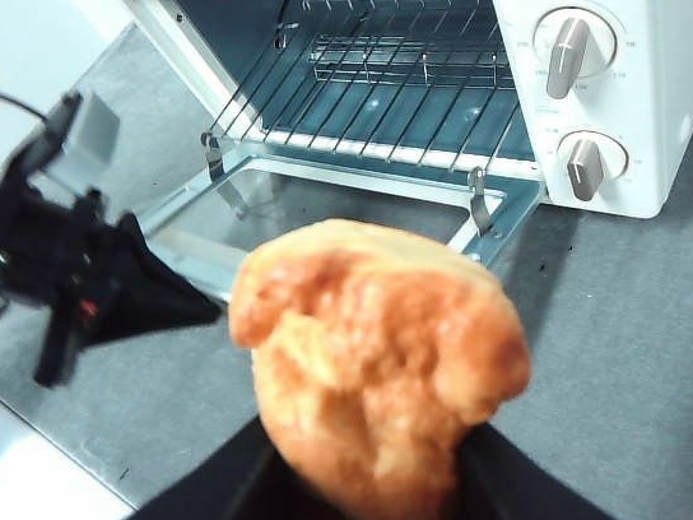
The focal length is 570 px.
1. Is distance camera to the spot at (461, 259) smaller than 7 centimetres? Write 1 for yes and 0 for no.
0
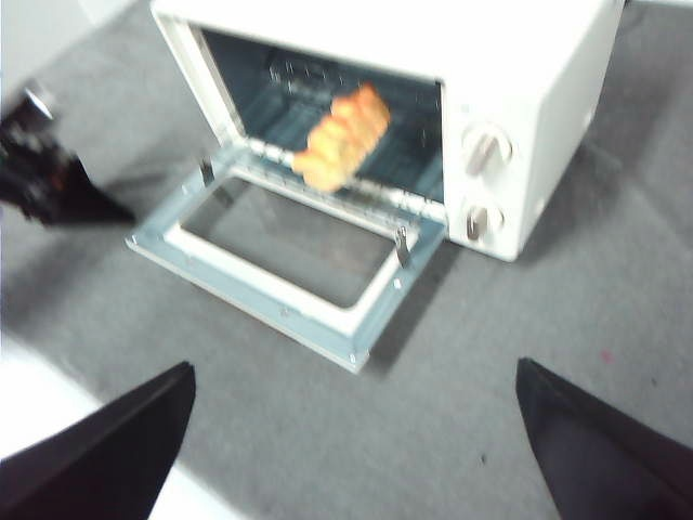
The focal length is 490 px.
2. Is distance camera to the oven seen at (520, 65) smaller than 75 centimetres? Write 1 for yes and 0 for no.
1
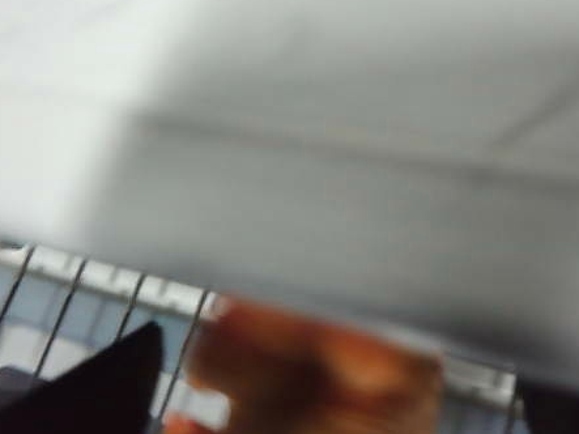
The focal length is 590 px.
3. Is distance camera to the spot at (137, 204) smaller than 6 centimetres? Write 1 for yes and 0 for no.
0
